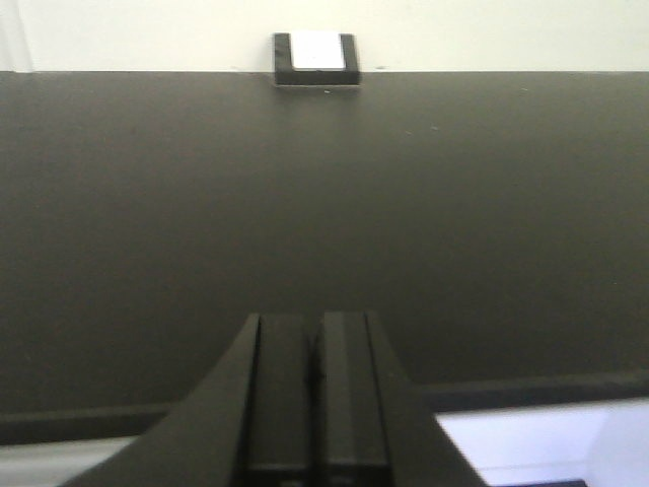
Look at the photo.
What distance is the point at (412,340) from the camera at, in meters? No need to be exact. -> 0.33 meters
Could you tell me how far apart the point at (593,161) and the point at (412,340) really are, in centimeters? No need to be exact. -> 40 centimeters
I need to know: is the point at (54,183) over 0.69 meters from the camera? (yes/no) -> no
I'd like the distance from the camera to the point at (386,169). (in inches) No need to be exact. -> 22 inches
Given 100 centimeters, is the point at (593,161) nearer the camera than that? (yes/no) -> yes
